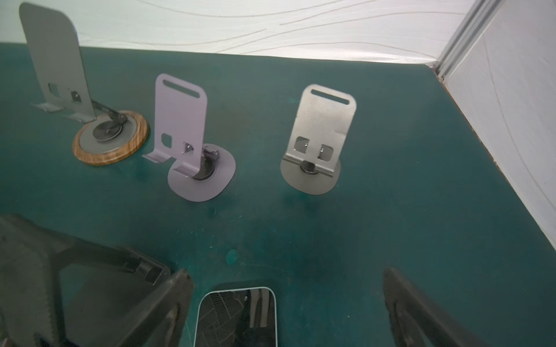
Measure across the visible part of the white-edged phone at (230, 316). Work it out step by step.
Actual size: about 7.5 cm
Edges: (197, 316), (276, 316)
Size in the image = 276 - 197 = 79 px
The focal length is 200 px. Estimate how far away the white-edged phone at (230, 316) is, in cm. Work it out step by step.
Depth = focal length * actual size / size in the image = 200 * 7.5 / 79 = 19.0 cm
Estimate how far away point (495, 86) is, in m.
0.36
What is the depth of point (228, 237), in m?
0.23
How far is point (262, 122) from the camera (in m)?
0.33
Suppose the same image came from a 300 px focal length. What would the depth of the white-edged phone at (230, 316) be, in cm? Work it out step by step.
Depth = focal length * actual size / size in the image = 300 * 7.5 / 79 = 28.5 cm
